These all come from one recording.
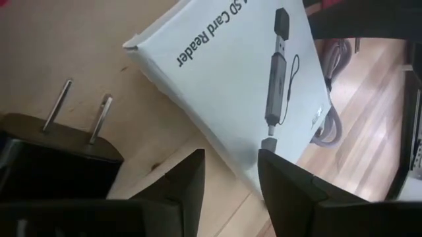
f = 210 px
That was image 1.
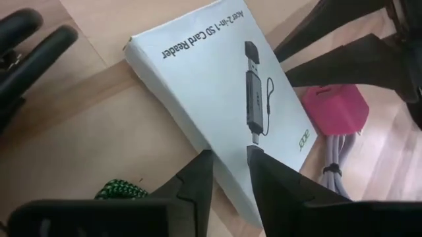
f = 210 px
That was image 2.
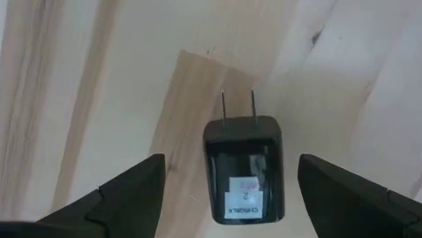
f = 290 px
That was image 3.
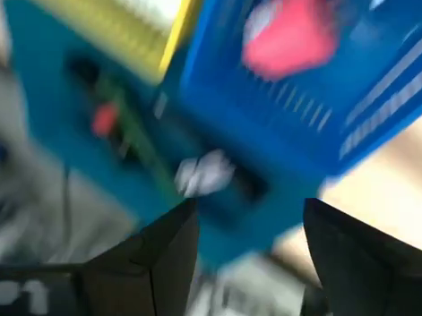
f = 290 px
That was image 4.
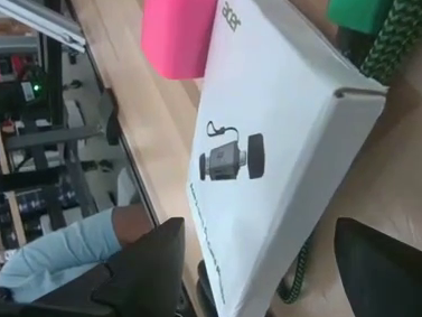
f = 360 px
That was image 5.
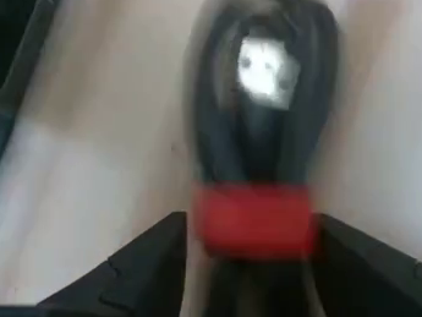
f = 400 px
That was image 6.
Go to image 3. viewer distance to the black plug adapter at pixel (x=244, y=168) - 112 millimetres
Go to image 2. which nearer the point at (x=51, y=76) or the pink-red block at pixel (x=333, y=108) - The point at (x=51, y=76)
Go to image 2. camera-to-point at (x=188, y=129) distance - 106 millimetres
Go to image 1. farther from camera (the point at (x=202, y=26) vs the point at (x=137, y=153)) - The point at (x=137, y=153)
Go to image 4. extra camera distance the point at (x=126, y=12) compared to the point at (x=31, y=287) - 158 millimetres
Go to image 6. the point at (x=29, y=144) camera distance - 143 millimetres
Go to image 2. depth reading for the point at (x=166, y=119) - 115 millimetres
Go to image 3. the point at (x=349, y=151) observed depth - 140 millimetres
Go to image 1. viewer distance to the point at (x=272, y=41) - 101 millimetres
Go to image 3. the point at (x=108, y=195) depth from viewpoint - 70 millimetres
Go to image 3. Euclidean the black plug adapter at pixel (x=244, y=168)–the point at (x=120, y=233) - 58 millimetres
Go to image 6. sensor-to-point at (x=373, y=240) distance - 85 millimetres
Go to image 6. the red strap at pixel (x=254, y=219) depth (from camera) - 89 millimetres
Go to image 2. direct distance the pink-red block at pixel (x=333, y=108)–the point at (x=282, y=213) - 117 millimetres
